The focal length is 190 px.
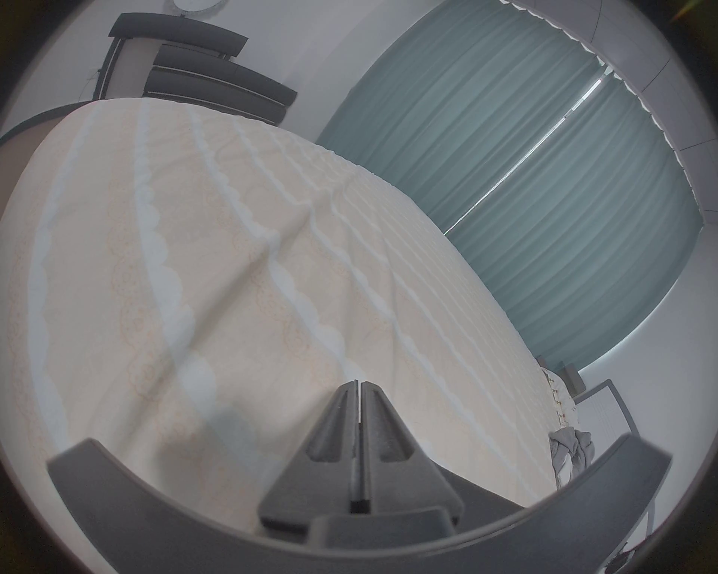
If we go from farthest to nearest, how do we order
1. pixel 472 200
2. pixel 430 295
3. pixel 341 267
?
pixel 472 200
pixel 430 295
pixel 341 267

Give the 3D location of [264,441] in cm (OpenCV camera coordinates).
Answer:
(-4.0, 6.7, 6.5)

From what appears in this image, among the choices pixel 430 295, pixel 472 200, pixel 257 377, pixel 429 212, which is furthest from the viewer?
pixel 429 212

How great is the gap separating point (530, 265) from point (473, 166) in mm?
842

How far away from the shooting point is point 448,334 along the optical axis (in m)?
0.254

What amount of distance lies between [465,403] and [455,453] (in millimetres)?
67

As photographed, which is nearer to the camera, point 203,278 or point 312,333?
point 203,278

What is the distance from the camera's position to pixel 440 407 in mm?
153

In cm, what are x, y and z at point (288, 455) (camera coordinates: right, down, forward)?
(-3.1, 7.6, 6.7)

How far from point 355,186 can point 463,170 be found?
129.4 centimetres

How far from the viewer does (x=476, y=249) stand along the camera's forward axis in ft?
4.322

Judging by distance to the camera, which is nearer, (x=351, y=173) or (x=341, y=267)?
(x=341, y=267)

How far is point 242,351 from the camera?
84 millimetres

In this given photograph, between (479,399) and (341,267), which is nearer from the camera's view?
(341,267)

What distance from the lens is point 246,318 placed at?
3.73 inches

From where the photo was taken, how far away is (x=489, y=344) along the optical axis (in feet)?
1.214

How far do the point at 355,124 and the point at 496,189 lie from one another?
1352 millimetres

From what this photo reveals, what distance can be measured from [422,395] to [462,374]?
102 millimetres

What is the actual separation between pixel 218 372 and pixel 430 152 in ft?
5.761

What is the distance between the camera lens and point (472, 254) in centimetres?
134.1

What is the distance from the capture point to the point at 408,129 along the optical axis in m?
1.300

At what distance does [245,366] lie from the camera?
0.265ft

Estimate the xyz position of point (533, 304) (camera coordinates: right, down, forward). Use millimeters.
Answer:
(1348, 135, 1168)
